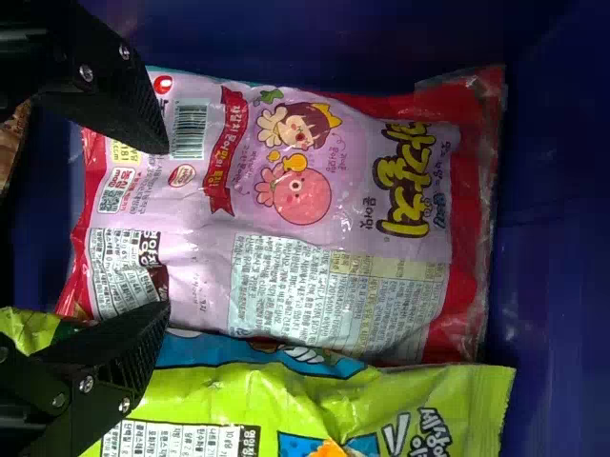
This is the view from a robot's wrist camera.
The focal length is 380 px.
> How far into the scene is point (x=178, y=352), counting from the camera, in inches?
~6.6 inches
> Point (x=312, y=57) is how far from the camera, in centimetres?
~20.9 centimetres
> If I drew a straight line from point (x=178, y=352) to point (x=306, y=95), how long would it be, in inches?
~5.4 inches
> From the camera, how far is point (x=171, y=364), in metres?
~0.162 metres
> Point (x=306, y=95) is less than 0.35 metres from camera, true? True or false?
true
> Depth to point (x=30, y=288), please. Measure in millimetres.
~238 millimetres
